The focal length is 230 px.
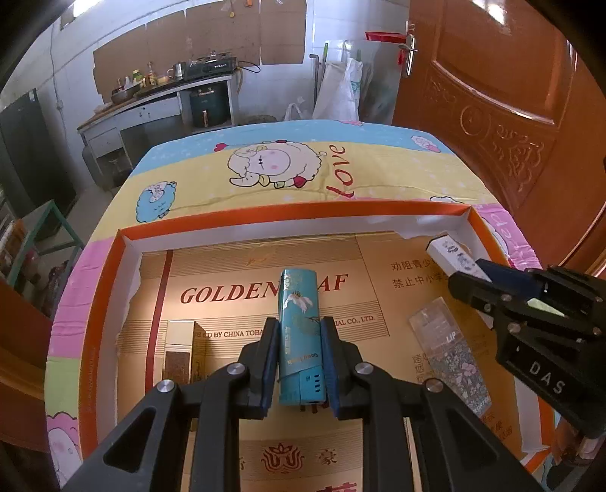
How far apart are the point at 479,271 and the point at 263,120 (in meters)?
1.863

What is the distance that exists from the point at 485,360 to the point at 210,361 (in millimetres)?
184

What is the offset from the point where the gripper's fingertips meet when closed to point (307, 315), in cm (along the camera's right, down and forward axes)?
(0.4, -0.7, -0.8)

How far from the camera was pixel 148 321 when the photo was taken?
131mm

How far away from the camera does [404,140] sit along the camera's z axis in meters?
0.315

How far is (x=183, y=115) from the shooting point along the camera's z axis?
1.111 metres

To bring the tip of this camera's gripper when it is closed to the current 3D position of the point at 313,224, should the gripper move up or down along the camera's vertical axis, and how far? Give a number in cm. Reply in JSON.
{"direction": "up", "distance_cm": 6.3}

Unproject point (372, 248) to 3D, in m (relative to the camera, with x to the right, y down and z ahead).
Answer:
(0.054, -0.012, 0.169)

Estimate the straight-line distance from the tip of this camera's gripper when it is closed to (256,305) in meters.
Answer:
0.031

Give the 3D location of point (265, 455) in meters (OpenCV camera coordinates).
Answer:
(-0.019, 0.100, 0.090)

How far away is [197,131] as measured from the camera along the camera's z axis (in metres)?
1.266

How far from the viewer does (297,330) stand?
11.6 centimetres

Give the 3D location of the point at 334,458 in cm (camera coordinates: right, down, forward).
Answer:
(1.7, 10.2, 8.9)

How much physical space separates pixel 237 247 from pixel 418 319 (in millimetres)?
133

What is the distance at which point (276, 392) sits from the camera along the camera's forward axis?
110 millimetres

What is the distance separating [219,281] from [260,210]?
0.180ft

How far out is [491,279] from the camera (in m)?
0.123

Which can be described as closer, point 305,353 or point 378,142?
point 305,353

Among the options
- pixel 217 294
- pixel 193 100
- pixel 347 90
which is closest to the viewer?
pixel 217 294

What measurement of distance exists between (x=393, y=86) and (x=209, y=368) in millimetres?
1533

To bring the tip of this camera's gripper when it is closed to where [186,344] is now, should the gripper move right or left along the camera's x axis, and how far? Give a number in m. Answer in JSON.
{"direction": "left", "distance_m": 0.059}

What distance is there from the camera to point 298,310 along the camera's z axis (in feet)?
0.408

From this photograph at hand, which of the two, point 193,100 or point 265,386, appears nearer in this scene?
point 265,386

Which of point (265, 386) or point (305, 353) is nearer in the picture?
point (265, 386)

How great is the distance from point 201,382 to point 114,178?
6.877 ft

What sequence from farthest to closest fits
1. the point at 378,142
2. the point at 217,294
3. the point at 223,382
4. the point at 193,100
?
1. the point at 193,100
2. the point at 378,142
3. the point at 217,294
4. the point at 223,382

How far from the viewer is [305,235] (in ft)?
0.570
